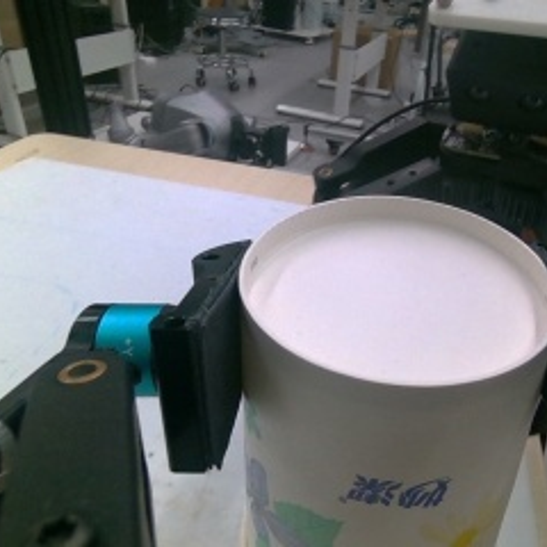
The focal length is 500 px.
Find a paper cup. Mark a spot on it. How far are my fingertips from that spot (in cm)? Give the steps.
Where the fingertips would meet: at (384, 306), depth ~ 11.4 cm
Paper cup: at (399, 299), depth ~ 9.1 cm
Forward = object depth - fingertip depth = 9.1 - 11.4 = -2.3 cm
Right of the fingertips ~ 0.1 cm
Down from the fingertips ~ -0.3 cm
Total distance = sqrt(forward**2 + right**2 + down**2) = sqrt((-2.3)**2 + 0.1**2 + (-0.3)**2) = 2.3 cm
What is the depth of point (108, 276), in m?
0.374
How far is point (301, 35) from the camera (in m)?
4.474
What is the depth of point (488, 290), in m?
0.094
